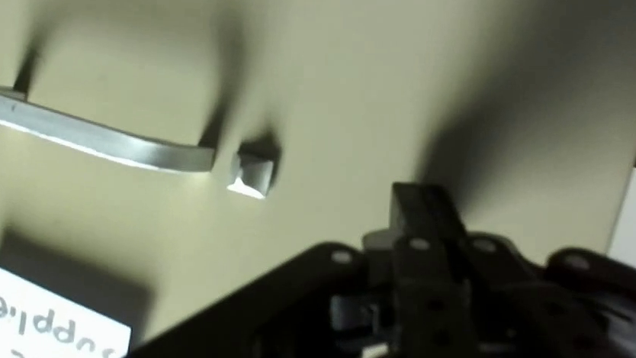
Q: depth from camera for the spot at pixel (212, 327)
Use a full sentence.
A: The z-distance from the camera to the spot at pixel (212, 327) is 0.097 m.
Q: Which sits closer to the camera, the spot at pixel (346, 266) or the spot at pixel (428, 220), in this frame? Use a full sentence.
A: In the depth comparison of the spot at pixel (346, 266) and the spot at pixel (428, 220), the closer one is the spot at pixel (346, 266).
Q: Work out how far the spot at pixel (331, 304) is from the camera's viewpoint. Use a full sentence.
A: The camera sees the spot at pixel (331, 304) at a depth of 0.114 m.
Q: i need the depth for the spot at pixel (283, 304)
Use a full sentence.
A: The distance between the camera and the spot at pixel (283, 304) comes out to 0.103 m.
